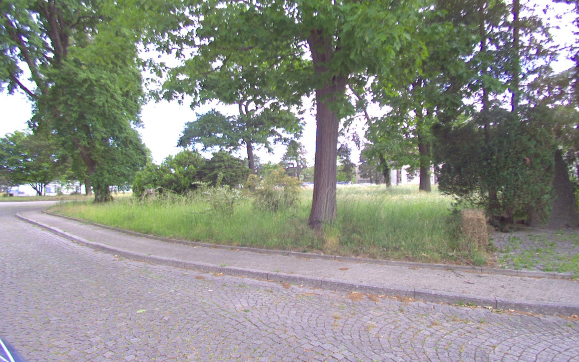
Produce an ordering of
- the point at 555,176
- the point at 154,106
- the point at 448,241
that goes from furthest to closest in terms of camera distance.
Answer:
1. the point at 555,176
2. the point at 448,241
3. the point at 154,106

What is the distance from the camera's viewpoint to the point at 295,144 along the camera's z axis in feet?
109

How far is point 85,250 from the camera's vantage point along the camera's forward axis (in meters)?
8.95

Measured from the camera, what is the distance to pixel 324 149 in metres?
8.38

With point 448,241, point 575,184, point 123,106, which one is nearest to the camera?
point 448,241

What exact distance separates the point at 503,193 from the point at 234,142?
18091 millimetres

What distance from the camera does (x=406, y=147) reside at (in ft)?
116

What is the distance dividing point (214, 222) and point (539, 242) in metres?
8.30

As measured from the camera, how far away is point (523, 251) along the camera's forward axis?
7055mm

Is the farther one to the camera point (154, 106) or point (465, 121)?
point (465, 121)

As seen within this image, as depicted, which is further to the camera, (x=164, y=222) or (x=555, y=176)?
(x=164, y=222)

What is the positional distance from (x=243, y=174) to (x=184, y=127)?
10.2 meters

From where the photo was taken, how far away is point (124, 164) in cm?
2585

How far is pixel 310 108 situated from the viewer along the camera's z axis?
1020 cm

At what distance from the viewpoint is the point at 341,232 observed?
24.1 ft

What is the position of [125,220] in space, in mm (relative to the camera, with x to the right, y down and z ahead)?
(-5894, 1364, 12134)

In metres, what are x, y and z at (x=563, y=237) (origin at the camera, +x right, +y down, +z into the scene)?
(6.64, 1.33, 8.56)

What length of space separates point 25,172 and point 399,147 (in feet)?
188

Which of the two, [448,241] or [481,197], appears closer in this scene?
[448,241]

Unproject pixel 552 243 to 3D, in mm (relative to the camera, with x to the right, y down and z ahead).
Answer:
(5702, 1316, 7669)

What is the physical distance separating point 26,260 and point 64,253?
3.75 ft

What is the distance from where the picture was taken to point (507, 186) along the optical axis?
915 cm

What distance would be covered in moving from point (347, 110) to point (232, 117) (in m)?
25.0
